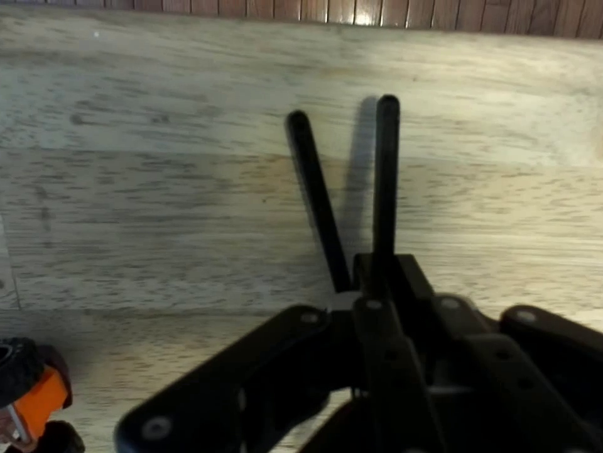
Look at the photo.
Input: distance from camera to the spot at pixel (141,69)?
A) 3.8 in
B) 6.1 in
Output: B)
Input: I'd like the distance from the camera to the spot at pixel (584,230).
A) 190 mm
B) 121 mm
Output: A)
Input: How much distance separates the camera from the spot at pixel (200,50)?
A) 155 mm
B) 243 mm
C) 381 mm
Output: A)
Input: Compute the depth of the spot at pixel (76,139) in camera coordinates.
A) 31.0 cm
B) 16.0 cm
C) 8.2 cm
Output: B)
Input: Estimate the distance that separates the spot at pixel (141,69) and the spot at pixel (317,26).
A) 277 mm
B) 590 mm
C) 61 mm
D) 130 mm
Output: C)
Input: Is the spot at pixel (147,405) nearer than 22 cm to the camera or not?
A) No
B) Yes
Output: B)
